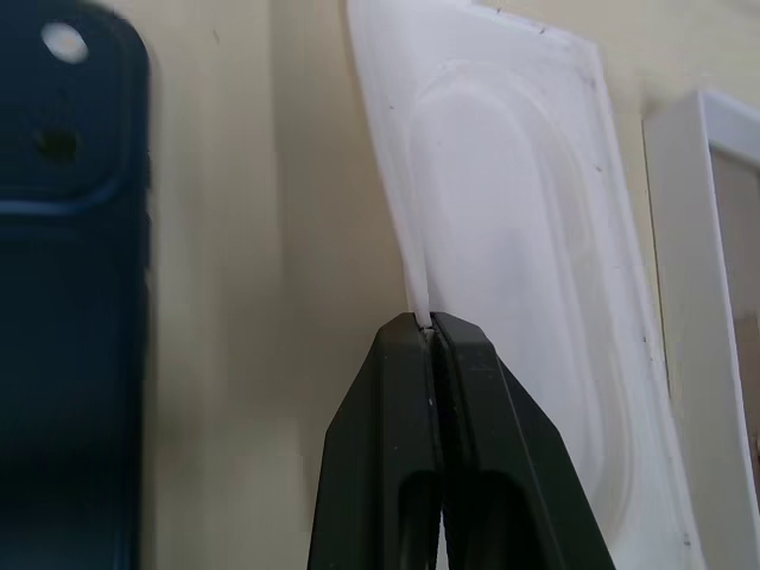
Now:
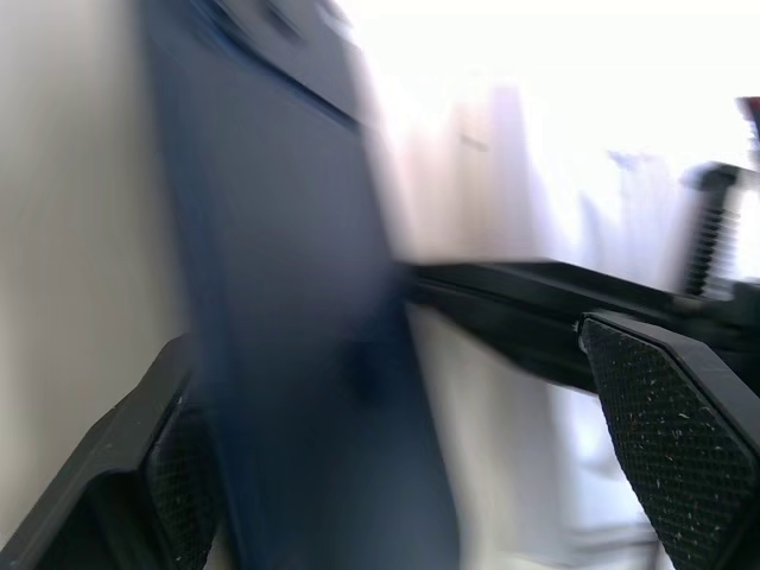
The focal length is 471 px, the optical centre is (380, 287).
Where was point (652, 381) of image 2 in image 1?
on the gripper
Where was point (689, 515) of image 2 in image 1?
on the gripper
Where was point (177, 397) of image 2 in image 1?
on the gripper
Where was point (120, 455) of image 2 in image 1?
on the gripper
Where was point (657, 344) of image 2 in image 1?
on the gripper
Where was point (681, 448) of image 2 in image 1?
on the gripper
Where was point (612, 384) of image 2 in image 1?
on the gripper
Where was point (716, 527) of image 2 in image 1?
on the gripper
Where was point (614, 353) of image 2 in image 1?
on the gripper
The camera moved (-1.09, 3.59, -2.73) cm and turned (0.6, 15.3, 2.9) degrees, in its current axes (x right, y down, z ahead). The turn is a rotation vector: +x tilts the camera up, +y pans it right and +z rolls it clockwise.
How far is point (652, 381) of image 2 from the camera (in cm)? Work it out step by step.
Match in image 1: it moves with the camera, so can't triangulate
Estimated depth ≈ 7.6 cm
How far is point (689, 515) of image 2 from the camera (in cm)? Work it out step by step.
Match in image 1: it moves with the camera, so can't triangulate
Estimated depth ≈ 6.7 cm
